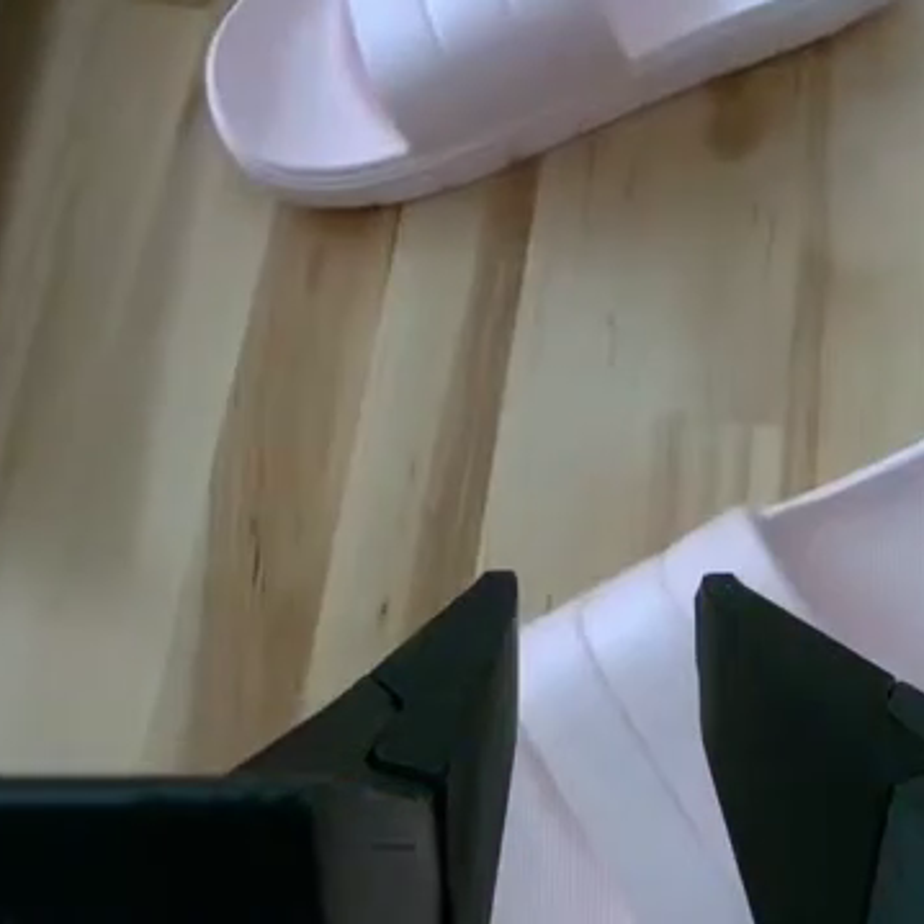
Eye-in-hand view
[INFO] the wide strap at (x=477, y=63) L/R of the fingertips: left
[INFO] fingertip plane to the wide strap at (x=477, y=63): 17.7 cm
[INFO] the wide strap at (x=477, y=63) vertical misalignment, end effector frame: up: 8.5 cm
